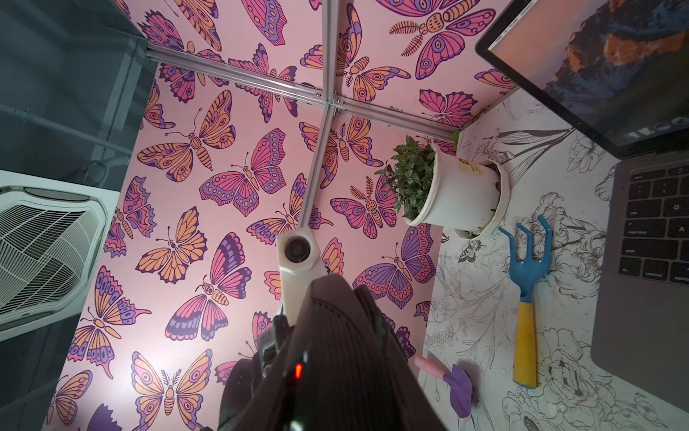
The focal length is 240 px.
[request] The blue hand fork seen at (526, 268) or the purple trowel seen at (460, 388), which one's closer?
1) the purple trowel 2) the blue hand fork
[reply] 2
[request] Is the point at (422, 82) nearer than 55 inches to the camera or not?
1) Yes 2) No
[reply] 1
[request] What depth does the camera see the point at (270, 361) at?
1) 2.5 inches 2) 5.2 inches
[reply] 2
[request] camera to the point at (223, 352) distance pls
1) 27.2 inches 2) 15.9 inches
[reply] 1
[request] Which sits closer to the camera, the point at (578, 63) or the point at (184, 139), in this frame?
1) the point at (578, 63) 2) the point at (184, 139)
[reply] 1
